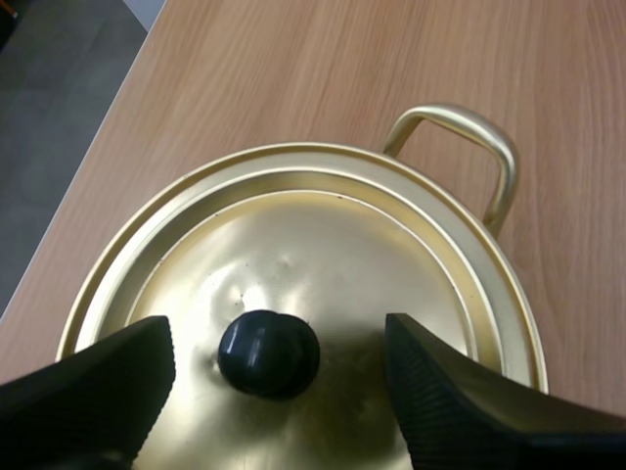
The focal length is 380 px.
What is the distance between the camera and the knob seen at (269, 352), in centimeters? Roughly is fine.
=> Approximately 11 centimeters.
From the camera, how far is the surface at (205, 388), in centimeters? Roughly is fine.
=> Approximately 13 centimeters.
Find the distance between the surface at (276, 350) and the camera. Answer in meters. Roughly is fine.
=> Approximately 0.11 meters.
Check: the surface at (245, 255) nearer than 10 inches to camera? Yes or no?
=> Yes.
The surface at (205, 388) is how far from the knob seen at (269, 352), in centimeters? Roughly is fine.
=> Approximately 4 centimeters.
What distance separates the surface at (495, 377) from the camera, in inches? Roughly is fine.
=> Approximately 3 inches.
